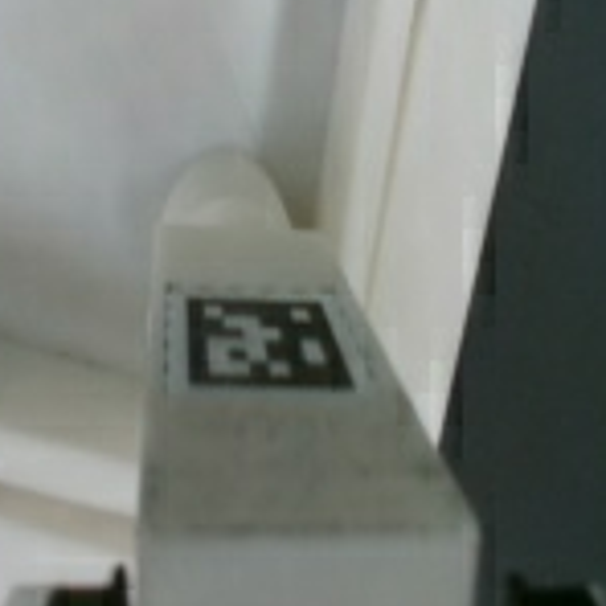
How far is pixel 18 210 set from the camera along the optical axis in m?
0.14

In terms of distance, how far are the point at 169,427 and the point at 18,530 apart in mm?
79

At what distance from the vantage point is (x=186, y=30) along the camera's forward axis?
0.472ft

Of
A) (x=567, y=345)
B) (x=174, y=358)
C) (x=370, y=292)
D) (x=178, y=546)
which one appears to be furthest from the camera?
(x=567, y=345)

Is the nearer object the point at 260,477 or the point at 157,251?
the point at 260,477

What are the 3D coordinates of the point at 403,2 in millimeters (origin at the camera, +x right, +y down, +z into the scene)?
(19, -32, 123)

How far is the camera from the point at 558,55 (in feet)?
0.53

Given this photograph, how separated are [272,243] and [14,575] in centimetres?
6.8

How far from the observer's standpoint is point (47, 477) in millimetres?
132

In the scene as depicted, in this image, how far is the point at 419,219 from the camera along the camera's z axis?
13.2 centimetres

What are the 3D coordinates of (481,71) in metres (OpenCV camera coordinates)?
(0.035, -0.026, 0.129)

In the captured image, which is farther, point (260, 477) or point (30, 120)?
point (30, 120)

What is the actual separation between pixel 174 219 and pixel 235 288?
4.2 cm

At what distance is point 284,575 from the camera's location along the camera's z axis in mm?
58

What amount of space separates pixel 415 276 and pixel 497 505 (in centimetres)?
6.7

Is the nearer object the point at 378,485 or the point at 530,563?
the point at 378,485

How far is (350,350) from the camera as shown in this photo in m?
0.09

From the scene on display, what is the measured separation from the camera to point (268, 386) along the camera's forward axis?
0.08 m

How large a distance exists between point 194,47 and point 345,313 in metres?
0.07

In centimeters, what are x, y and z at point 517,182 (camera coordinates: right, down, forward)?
(5.4, -1.7, 16.6)

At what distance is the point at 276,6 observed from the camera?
0.15 metres

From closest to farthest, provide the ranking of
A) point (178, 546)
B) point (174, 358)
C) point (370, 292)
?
point (178, 546) → point (174, 358) → point (370, 292)
